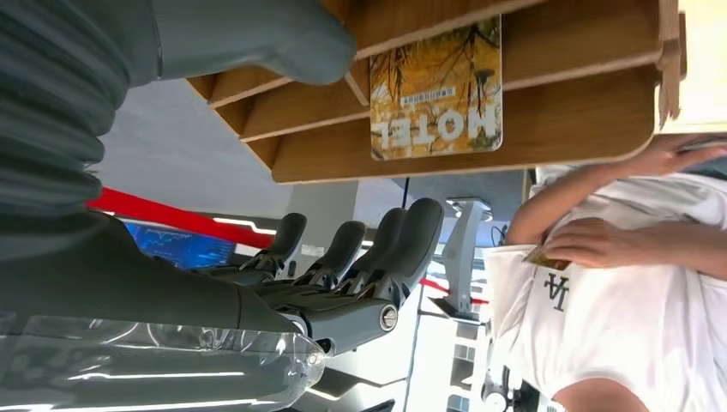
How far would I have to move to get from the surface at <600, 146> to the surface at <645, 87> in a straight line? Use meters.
0.025m
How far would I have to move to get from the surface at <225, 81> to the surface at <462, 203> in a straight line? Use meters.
2.221m
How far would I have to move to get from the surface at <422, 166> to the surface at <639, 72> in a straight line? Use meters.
0.089m
